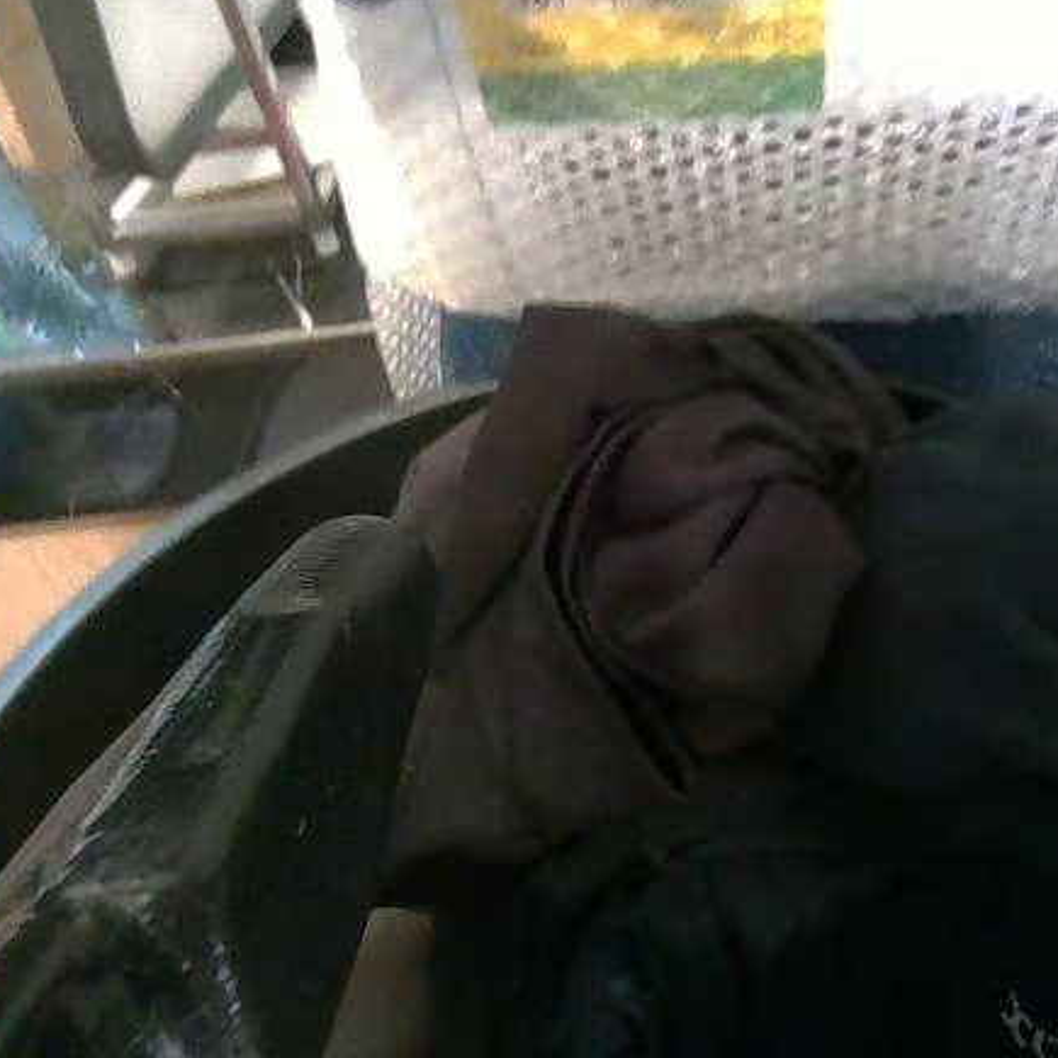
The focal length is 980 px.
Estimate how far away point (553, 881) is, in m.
0.205
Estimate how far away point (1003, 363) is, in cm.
30.1
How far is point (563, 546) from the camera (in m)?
0.197
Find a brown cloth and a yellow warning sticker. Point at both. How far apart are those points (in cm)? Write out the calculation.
Brown cloth: pixel (650, 558), depth ≈ 19.1 cm
Yellow warning sticker: pixel (606, 1), depth ≈ 21.5 cm
Offset in the image plane ≈ 12.1 cm
Depth offset = 21.5 − 19.1 = 2.4 cm
Distance = √(offset in the image plane² + depth offset²) = √(12.1² + 2.4²) = 12.3 cm
